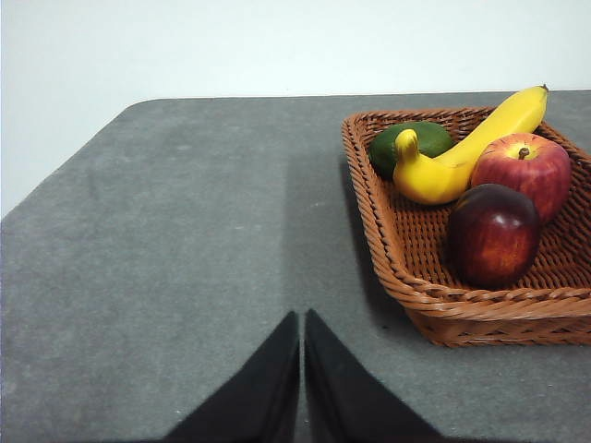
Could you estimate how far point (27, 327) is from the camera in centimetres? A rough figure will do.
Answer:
28 cm
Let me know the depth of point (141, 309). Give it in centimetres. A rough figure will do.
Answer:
29 cm
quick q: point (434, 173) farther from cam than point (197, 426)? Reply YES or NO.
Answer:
YES
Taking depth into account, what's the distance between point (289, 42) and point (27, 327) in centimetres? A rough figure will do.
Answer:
54 cm
